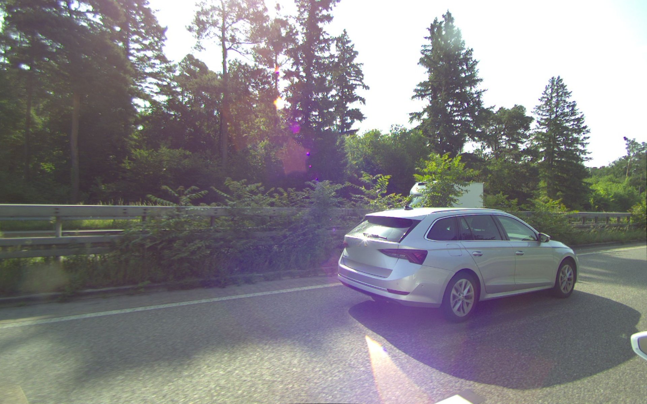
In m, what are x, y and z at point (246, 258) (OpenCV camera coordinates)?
(-0.74, 0.48, 3.09)

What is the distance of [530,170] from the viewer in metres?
52.3

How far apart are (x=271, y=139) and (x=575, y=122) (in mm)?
60388

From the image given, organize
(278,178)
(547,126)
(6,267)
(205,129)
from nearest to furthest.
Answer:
(6,267), (278,178), (205,129), (547,126)

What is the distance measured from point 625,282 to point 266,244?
7.39 m

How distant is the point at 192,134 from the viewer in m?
57.3

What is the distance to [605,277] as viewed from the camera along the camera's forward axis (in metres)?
7.12

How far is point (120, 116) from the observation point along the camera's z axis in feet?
91.3

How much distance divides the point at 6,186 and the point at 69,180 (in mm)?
6453

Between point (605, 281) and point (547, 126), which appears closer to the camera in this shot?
point (605, 281)

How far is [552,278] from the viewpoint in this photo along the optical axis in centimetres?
679

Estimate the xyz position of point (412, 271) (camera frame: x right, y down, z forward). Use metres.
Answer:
(1.02, 0.76, 3.89)

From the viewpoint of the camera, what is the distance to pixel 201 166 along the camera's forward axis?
3304 cm

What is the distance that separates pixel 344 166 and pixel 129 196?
69.4ft

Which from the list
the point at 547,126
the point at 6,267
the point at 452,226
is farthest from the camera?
the point at 547,126

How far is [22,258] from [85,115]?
1340 inches

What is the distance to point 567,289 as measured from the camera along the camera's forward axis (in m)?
5.98

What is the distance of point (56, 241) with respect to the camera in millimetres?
5628

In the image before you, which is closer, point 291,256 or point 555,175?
point 291,256

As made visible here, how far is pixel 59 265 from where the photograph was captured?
5495mm

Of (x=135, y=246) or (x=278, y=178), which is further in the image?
(x=278, y=178)

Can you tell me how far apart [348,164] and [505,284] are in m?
36.6

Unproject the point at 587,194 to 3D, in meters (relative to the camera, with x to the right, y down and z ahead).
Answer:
(60.70, -2.33, 77.10)
